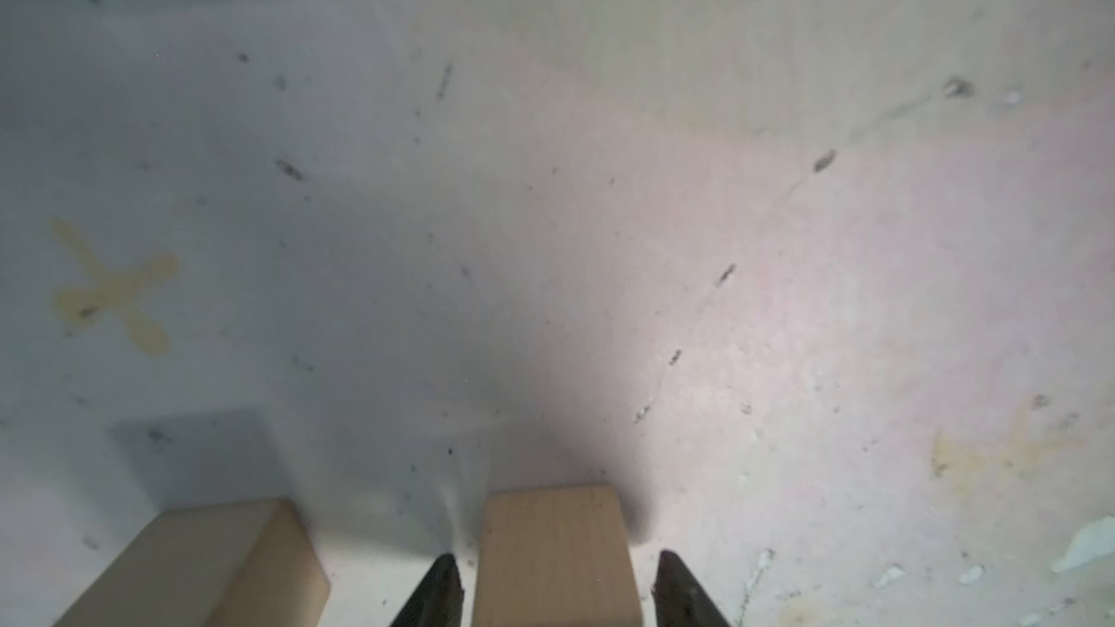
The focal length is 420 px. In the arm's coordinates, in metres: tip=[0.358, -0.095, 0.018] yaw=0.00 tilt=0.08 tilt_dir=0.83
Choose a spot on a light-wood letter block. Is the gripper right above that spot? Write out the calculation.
Light-wood letter block: pixel (555, 560)
Where the gripper would land: (555, 546)
Gap right in the image ≈ 0.000 m
Gap up in the image ≈ 0.015 m, after correcting for the viewing angle (in raw pixels, the point is below the landing spot)
Image right, in the arm's axes = (cos(yaw), sin(yaw)) = (cos(0.00), sin(0.00)) = (1.000, 0.000)
Image up, in the arm's axes = (-sin(yaw), cos(yaw)) = (0.000, 1.000)
Move = gap right × image right + gap up × image up = 0.000 × (1.000, 0.000) + 0.015 × (0.000, 1.000) = (0.000, 0.015) m
Target = tip + move = (0.358, -0.095) + (0.000, 0.015) = (0.358, -0.080) m
Length of the move = √(0.000² + 0.015²) = 0.015 m
Lined up (within 0.02 m)? 0.015 < 0.02, so yes
